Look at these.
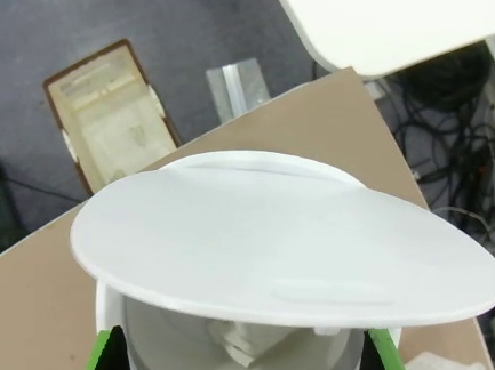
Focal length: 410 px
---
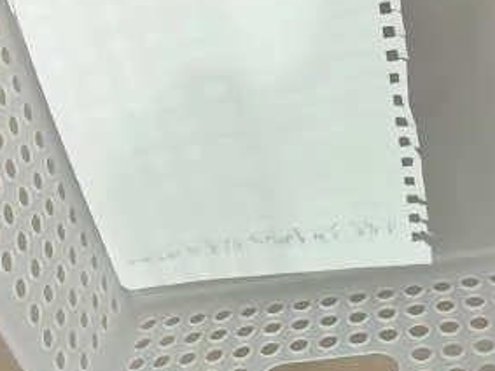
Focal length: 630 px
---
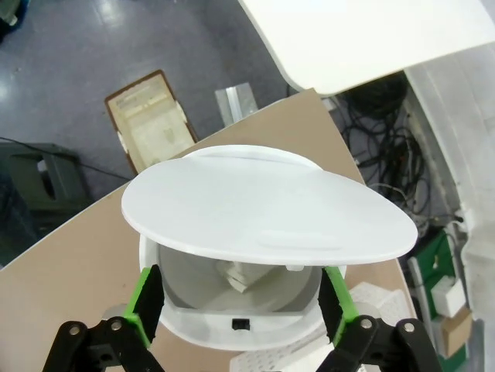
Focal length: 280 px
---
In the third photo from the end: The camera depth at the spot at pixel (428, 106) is 1.2 m.
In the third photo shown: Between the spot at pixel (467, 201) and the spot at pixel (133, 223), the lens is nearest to the spot at pixel (133, 223).
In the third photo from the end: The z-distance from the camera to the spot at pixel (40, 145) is 1.1 m.
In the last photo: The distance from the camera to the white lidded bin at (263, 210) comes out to 0.1 m.
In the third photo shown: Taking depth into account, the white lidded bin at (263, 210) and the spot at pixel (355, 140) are 1.3 m apart.
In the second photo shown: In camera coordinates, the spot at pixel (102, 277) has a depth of 0.3 m.
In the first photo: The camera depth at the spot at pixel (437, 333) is 0.3 m.
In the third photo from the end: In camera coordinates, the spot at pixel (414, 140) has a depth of 1.2 m.
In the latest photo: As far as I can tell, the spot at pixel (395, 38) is 0.3 m from the camera.
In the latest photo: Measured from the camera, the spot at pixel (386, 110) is 1.2 m away.
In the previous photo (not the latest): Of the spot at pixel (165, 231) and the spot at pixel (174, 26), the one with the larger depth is the spot at pixel (165, 231).
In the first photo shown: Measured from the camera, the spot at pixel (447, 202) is 1.2 m away.
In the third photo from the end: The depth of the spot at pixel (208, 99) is 1.2 m.
